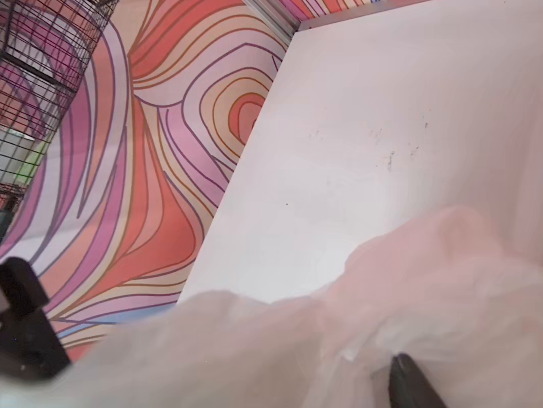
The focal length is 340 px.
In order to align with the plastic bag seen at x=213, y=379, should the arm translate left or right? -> Left, I think.
